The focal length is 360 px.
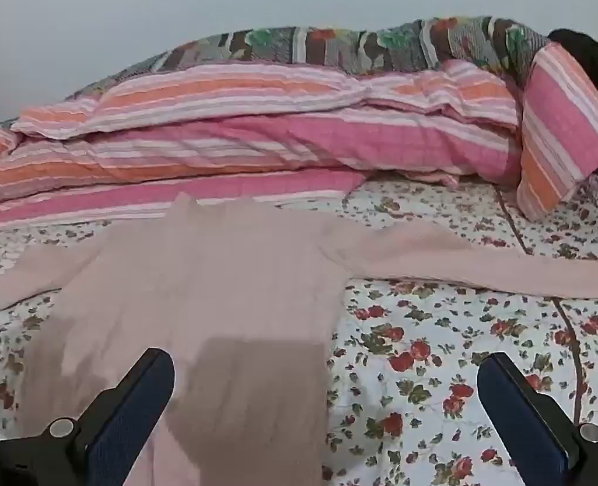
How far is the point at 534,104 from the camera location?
476 millimetres

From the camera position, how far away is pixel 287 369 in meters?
0.305

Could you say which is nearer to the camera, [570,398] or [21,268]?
[570,398]

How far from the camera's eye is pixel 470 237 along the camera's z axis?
18.60 inches

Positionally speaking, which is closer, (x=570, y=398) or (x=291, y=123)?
(x=570, y=398)

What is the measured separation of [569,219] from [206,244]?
59.0 centimetres

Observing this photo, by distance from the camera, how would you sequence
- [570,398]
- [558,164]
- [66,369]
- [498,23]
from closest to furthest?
[570,398], [66,369], [558,164], [498,23]

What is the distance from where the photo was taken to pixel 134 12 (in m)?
0.756

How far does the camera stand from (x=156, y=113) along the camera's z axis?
1.927 ft

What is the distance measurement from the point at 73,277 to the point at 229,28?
692 mm

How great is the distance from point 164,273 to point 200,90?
35.1cm

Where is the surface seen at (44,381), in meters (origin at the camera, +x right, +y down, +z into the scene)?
(-0.280, 0.146, 0.296)

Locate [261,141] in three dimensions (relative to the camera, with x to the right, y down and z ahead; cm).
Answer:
(-6.6, -17.4, 60.0)

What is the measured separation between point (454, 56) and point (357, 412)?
2.102ft

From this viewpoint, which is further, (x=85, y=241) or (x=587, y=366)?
(x=85, y=241)

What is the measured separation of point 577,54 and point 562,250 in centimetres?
44.7

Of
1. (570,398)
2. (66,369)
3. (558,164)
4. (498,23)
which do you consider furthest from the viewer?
(498,23)

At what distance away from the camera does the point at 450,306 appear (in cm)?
35.0

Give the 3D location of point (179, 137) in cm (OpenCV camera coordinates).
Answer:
(-21.6, -18.9, 60.3)

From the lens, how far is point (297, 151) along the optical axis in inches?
23.77

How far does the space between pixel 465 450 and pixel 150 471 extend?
0.857 feet

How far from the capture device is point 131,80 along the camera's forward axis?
2.093 ft

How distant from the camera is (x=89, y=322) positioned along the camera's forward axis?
366 millimetres
